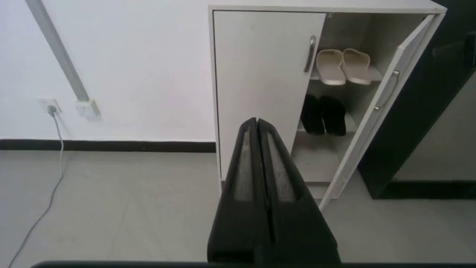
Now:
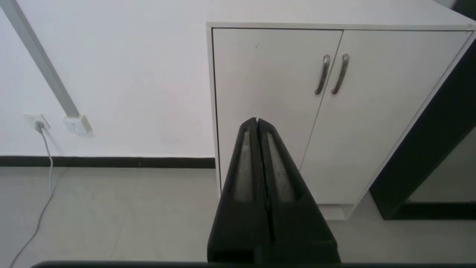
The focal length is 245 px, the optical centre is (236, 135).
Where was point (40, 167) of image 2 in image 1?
[52, 151]
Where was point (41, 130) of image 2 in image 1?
[53, 114]
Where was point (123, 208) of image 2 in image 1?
[129, 187]
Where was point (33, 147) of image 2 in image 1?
[46, 131]
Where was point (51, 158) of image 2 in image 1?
[62, 142]
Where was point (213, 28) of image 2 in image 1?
[214, 10]
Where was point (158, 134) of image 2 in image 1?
[162, 118]
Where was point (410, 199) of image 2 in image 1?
[395, 177]
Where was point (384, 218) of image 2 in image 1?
[372, 197]
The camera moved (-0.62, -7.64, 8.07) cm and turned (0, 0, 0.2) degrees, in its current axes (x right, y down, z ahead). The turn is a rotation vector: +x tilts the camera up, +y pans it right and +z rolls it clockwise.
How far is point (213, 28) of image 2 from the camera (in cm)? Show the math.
Same point in image 1: (214, 10)
Lens distortion: small
Corrected for the turn = (214, 10) rotated by (0, 0, -0.2) degrees = (214, 10)
Disparity in y = 10 − 28 = -18 px
Pixels from centre = 10 − 135 = -125 px
Depth = (focal length × move down − pixels from centre × move ahead) ÷ disparity = (245 × (-7.64) − (-125) × 8.07) ÷ (-18) = (-1871.8 − (-1008.75)) ÷ (-18) = -863.05 ÷ (-18) = 47.9 cm
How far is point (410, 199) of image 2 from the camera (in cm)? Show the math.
Same point in image 1: (395, 177)
Lens distortion: small
Corrected for the turn = (395, 177) rotated by (0, 0, -0.2) degrees = (395, 176)
Disparity in y = 176 − 199 = -23 px
Pixels from centre = 176 − 135 = 41 px
Depth = (focal length × move down − pixels from centre × move ahead) ÷ disparity = (245 × (-7.64) − 41 × 8.07) ÷ (-23) = (-1871.8 − 330.87) ÷ (-23) = -2202.67 ÷ (-23) = 95.8 cm
